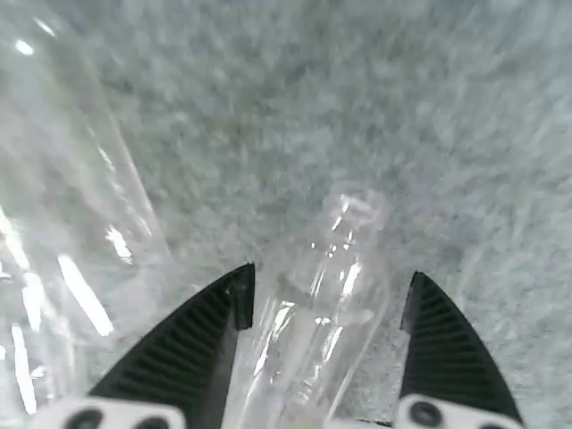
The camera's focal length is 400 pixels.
Checking point [510, 341] against point [491, 78], the farther from the camera turns out to be point [510, 341].
From where the picture was taken, point [560, 49] is about 11.8 cm away.
The depth of point [373, 235] minus the depth of point [422, 361] comes out to 6.4 cm.
The camera is separated from point [152, 250] by 16.4 cm.
Point [414, 264] lies at roughly 15.9 cm from the camera.
As the crow flies, point [560, 49] to point [510, 341] is 12.0 cm.
